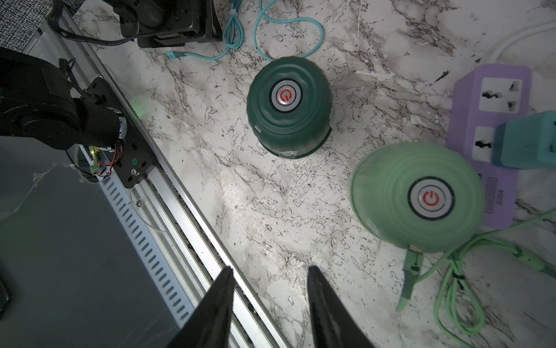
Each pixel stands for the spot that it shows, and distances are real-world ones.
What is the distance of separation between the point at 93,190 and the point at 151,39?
27.8 centimetres

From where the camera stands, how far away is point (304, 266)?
0.869 feet

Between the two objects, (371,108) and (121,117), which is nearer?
(371,108)

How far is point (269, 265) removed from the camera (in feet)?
0.903

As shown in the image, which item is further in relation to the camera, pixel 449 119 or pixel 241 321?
pixel 241 321

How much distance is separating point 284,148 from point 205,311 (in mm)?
128

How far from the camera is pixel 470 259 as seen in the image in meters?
0.225

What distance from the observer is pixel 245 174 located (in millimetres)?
292

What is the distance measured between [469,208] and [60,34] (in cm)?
69.2

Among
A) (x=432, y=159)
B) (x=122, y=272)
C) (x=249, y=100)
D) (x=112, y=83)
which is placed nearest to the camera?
(x=432, y=159)

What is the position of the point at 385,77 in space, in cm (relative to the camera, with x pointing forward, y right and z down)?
(25.7, 15.1, -11.3)

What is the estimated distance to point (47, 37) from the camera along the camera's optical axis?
416mm

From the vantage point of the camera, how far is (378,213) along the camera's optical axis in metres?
0.150

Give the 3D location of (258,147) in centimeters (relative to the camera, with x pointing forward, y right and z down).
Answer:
(29.1, -1.9, -3.0)

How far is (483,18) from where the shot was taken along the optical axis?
237mm

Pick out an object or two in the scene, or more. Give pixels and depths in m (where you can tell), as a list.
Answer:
- purple power strip (493, 78): 0.205 m
- teal plug block (526, 144)
- mint green grinder (418, 199): 0.141 m
- mint cable (451, 271)

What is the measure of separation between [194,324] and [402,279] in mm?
268

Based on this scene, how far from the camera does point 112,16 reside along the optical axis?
1.235 feet
